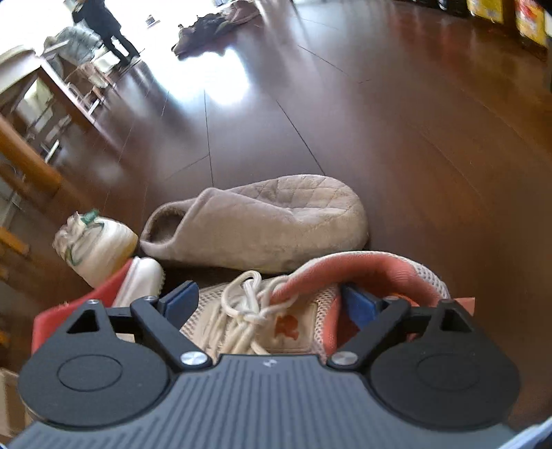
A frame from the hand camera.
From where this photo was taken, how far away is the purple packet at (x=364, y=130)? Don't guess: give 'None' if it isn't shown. None
Where in the image can you see the laced white-and-pink sneaker? Don't guess: give 'None' if it isn't shown. (x=262, y=318)
Where in the image can you see the quilted beige slipper? Don't guess: give 'None' if it isn't shown. (x=262, y=225)
